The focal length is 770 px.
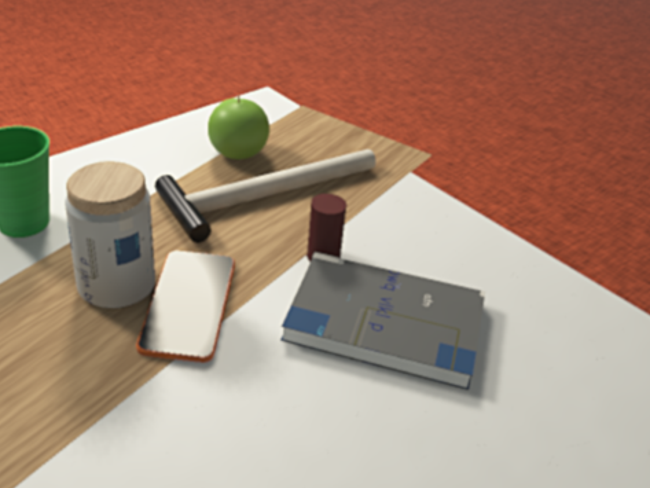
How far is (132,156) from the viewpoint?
990 mm

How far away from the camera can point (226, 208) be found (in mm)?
912

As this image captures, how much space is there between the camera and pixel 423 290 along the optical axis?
2.603ft

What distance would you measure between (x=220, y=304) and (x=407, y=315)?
0.599 feet

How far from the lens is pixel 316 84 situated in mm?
2673

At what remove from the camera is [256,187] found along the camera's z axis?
2.999 ft

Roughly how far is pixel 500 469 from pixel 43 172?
535 millimetres

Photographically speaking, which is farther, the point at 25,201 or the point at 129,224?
the point at 25,201

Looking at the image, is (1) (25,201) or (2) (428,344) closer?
(2) (428,344)

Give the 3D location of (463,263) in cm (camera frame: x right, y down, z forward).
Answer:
(14.9, 2.0, 86.6)

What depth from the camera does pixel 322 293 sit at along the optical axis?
0.78 m

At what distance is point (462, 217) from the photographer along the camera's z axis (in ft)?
3.07

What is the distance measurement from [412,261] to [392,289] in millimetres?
79

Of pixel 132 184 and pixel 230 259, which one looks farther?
pixel 230 259

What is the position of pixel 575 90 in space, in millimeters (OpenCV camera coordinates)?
(854, -532, 2763)

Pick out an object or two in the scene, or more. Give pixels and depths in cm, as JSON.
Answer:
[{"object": "phone", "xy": [187, 307], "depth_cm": 75.8}, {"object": "book", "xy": [386, 319], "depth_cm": 75.5}, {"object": "hammer", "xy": [250, 190], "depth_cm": 91.1}, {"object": "jar", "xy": [110, 234], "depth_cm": 69.7}]

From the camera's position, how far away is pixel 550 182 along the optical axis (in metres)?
2.27

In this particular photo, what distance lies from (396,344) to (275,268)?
169 mm
